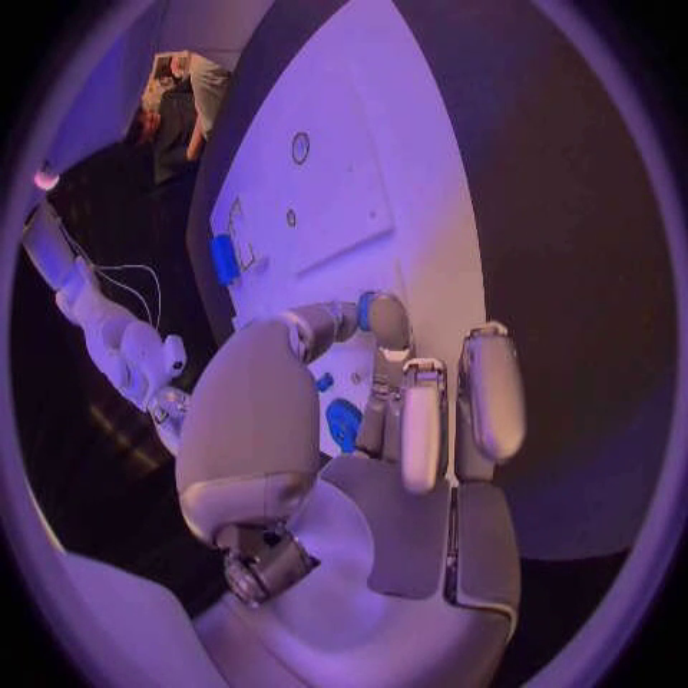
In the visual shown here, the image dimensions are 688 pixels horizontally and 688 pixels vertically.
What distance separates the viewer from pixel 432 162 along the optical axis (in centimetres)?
8.6

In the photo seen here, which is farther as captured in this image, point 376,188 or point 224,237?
point 224,237

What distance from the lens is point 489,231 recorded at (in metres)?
0.082

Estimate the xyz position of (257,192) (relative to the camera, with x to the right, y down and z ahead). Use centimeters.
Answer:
(-10.1, -13.8, 18.0)

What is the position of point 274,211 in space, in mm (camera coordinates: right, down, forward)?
(-73, -109, 172)

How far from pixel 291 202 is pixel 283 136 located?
0.181ft

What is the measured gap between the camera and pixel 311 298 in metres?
0.185

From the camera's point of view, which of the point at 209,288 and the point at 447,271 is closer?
the point at 447,271

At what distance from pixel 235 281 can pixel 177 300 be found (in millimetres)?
469

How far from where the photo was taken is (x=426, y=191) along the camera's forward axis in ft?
0.310

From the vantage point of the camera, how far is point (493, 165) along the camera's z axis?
0.220 ft

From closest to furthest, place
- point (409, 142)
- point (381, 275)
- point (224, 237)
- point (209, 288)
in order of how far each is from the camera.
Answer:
1. point (409, 142)
2. point (381, 275)
3. point (224, 237)
4. point (209, 288)

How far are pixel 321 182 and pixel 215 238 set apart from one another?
0.693 feet

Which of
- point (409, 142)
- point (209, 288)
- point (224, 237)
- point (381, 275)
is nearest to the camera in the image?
point (409, 142)

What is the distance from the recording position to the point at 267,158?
0.154 metres

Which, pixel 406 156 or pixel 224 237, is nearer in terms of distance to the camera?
pixel 406 156

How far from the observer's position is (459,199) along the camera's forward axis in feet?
0.281

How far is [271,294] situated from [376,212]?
0.163 meters

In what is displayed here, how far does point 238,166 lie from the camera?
7.56 inches

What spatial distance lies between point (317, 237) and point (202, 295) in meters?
0.602

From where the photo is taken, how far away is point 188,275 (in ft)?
1.736

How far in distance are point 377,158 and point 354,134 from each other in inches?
0.90

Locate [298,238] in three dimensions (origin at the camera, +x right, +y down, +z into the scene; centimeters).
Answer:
(-4.3, -7.7, 16.3)
